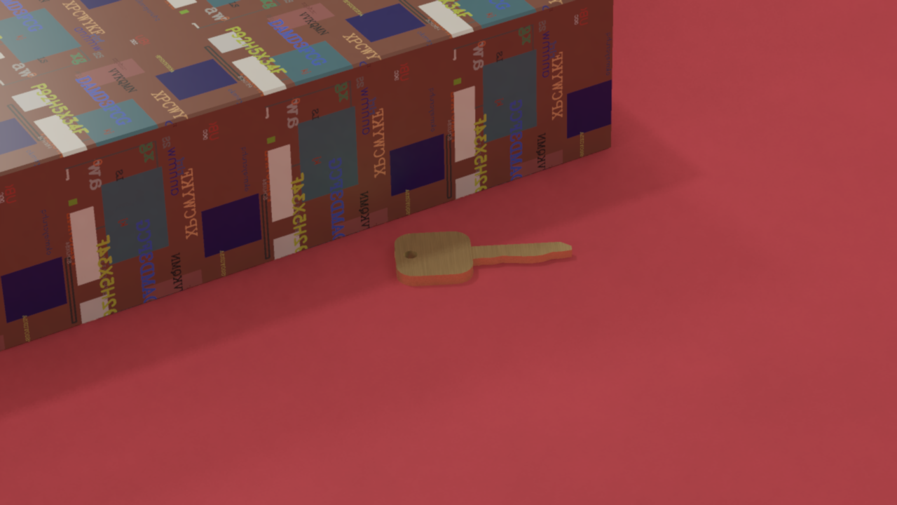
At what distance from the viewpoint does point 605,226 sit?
0.842 meters

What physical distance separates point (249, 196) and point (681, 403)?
0.461 feet

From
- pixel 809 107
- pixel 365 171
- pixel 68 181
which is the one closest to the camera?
pixel 68 181

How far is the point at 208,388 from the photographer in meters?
0.779

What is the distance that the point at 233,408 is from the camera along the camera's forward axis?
0.771m

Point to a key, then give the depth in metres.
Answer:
(460, 257), 0.823 metres

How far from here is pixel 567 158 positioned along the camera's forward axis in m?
0.870

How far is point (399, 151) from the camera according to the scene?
834 millimetres

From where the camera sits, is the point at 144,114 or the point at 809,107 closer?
the point at 144,114

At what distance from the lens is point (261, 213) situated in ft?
2.684

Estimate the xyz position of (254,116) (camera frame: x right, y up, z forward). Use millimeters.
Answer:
(-55, 39, 800)

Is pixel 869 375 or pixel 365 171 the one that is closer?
pixel 869 375

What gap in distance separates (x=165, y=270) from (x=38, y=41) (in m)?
0.078

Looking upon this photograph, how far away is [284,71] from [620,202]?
0.376 feet

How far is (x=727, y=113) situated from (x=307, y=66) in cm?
15.4

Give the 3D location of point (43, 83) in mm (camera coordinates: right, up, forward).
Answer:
(-115, 48, 804)

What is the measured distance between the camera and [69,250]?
0.789 metres

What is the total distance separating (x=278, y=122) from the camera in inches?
31.70
